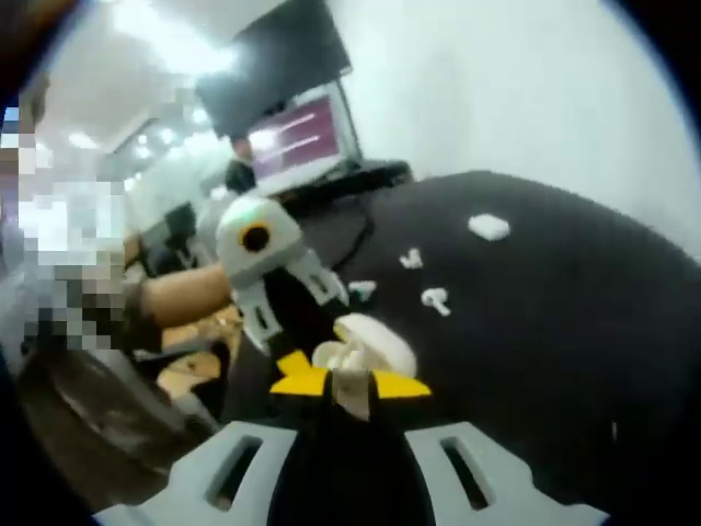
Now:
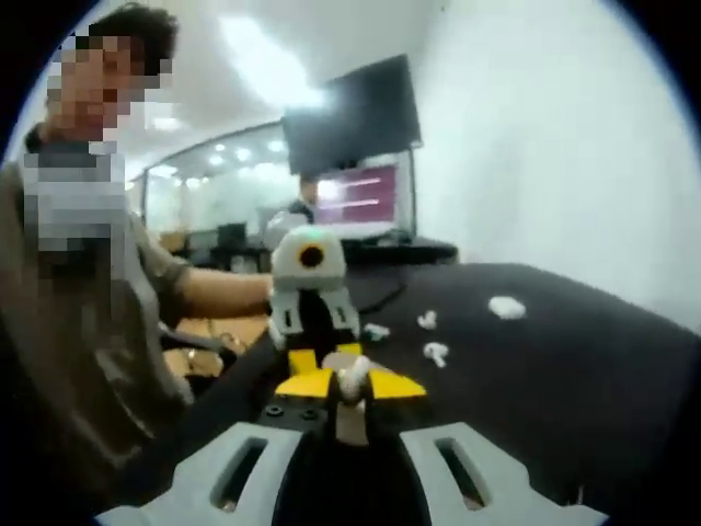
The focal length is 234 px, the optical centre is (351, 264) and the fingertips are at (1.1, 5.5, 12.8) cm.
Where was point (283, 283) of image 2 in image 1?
[240, 279]
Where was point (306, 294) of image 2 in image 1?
[270, 278]
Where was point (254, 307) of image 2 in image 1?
[224, 300]
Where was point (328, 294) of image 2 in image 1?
[295, 264]
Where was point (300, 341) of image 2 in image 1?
[283, 343]
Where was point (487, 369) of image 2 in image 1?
[496, 307]
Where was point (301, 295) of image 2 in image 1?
[266, 283]
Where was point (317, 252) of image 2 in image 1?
[260, 232]
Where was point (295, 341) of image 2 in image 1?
[278, 344]
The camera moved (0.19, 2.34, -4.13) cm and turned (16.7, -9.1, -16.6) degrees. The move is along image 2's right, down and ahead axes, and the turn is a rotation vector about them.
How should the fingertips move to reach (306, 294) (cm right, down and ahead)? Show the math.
Match in image 1: (270, 278)
Lens distortion: small
Without the rotation = (270, 278) rotated by (-16.7, 9.1, 16.6) degrees = (296, 327)
Parallax in y = 327 - 294 = 33 px
Pixels from centre = 327 - 264 = 63 px
Depth = (focal length * move down - pixels from centre * move ahead) / parallax = (234 * 2.34 - 63 * (-4.13)) / 33 = (547.56 - (-260.19)) / 33 = 807.75 / 33 = 24.5 cm
Right of the camera = (x - centre x) * depth / focal length = (306 - 351) * 24.5 / 234 = -4.7 cm
Down from the camera = (y - centre y) * depth / focal length = (294 - 264) * 24.5 / 234 = 3.1 cm
From the fingertips = (right, down, depth) - fingertips = (-4.7, 3.1, 24.5) - (1.1, 5.5, 12.8) = (-5.8, -2.4, 11.7) cm
Would closing now pinch that exact spot? no
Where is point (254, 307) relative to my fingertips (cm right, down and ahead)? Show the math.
Match in image 1: (224, 300)
Lens distortion: too large to triangulate
Depth by eye ~ 33.8 cm
Right of the camera ~ -15.1 cm
Down from the camera ~ 6.7 cm
From the fingertips = (right, down, depth) - fingertips = (-15.1, 6.7, 33.8) - (1.1, 5.5, 12.8) = (-16.2, 1.2, 21.0) cm
Would closing now pinch that exact spot? no
